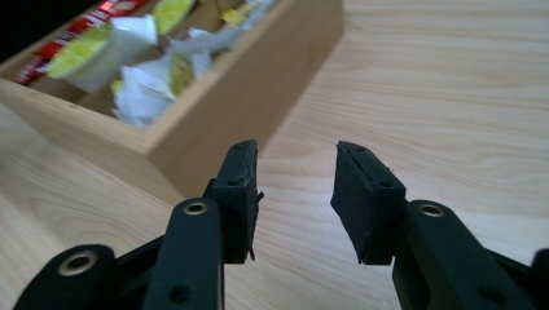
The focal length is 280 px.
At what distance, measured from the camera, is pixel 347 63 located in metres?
0.25

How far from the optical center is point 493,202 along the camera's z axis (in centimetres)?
15.0

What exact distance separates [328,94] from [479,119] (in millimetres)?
106

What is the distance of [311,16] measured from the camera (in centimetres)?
21.8

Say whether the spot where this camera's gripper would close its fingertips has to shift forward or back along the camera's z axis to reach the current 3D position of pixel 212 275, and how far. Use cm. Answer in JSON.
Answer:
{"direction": "back", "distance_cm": 6.2}

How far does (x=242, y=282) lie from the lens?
0.15m

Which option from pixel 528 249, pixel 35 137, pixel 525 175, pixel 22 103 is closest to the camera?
pixel 528 249

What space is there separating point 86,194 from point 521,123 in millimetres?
315

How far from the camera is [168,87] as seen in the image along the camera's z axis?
161 millimetres

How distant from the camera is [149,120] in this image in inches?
5.72

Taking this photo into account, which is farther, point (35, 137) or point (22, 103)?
point (35, 137)

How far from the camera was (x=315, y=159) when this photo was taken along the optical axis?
19.5 centimetres

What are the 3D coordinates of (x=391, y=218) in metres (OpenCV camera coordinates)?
(0.029, 0.016, 0.069)

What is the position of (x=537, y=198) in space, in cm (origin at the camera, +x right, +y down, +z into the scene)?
(13.8, 2.3, 14.6)

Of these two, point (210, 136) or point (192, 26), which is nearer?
point (210, 136)

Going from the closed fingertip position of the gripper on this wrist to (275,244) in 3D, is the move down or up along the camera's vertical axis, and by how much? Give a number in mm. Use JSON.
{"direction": "down", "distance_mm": 46}

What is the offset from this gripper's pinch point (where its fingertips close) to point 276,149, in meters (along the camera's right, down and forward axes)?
(-0.007, -0.011, 0.097)

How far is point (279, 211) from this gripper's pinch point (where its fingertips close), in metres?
0.07

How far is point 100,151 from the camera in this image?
18.2 cm

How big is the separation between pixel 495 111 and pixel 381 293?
0.14m

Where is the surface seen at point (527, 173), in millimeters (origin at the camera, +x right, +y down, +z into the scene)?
(141, 11, 155)

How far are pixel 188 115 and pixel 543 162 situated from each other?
19.6cm

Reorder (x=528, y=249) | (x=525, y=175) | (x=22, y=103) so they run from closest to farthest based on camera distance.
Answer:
(x=528, y=249) < (x=525, y=175) < (x=22, y=103)

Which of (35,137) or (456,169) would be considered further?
(35,137)

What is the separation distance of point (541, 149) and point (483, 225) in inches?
2.52

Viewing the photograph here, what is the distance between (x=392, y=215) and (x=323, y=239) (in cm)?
9.6

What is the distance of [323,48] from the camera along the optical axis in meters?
0.25
